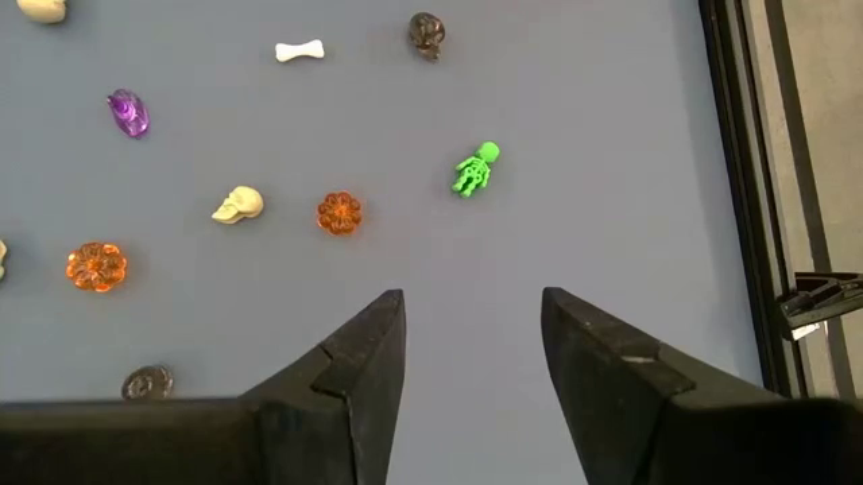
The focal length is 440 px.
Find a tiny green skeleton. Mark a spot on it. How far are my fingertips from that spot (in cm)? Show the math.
Where the fingertips would meet: at (473, 314), depth ≈ 10.9 cm
Tiny green skeleton: at (475, 170), depth ≈ 24.8 cm
Forward = object depth − fingertip depth = 24.8 − 10.9 = 13.9 cm
Right of the fingertips ≈ 1.5 cm
Down from the fingertips ≈ -5.8 cm
Total distance = √(forward² + right² + down²) = √(13.9² + 1.5² + (-5.8)²) = 15.1 cm
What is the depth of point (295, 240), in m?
0.23
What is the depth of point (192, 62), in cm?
22.3
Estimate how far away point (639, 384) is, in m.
0.06
